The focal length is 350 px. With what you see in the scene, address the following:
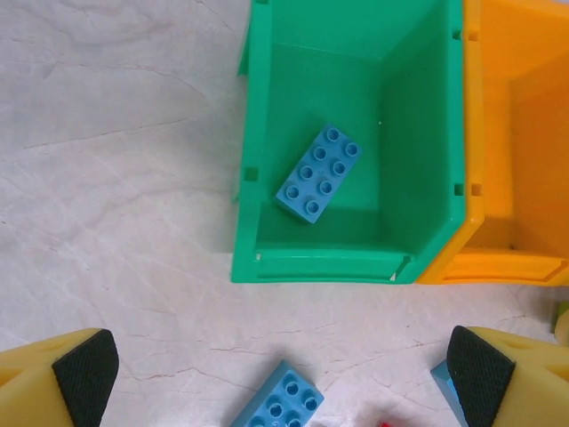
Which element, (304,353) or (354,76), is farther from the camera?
(354,76)

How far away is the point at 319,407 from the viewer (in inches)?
9.47

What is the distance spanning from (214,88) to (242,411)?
0.720ft

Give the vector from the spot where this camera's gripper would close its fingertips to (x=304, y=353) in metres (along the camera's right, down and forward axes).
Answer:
(0.017, 0.061, 0.149)

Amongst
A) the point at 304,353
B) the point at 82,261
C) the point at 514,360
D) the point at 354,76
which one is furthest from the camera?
the point at 354,76

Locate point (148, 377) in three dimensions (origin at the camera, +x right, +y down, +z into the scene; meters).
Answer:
(-0.083, 0.103, 0.220)

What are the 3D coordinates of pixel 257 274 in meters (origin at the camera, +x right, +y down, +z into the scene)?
(-0.013, 0.035, 0.205)

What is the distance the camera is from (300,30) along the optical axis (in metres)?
0.23

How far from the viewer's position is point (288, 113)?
0.820 ft

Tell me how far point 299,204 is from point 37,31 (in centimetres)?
20.2

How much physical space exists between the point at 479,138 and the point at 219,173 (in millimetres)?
160

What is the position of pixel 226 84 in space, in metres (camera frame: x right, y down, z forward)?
(-0.037, -0.091, 0.246)

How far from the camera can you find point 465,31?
197 mm

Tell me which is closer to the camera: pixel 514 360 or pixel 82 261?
pixel 514 360

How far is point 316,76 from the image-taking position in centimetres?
25.7

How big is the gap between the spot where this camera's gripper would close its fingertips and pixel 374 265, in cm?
13.4

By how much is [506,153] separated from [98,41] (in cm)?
32.0

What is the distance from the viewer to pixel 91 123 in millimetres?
225

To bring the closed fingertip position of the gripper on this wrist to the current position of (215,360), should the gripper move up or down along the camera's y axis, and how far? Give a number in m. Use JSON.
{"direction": "down", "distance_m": 0.061}

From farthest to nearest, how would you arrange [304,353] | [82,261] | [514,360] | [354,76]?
[354,76], [304,353], [82,261], [514,360]

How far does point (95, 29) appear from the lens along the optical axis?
9.06 inches

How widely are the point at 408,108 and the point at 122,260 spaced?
215mm

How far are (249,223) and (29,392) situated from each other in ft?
0.38

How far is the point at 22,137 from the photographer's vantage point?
216 mm

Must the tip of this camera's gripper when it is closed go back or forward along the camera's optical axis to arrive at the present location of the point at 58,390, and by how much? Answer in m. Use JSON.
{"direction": "back", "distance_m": 0.023}

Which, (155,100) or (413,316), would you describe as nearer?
(155,100)

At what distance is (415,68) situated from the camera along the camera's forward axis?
9.17 inches
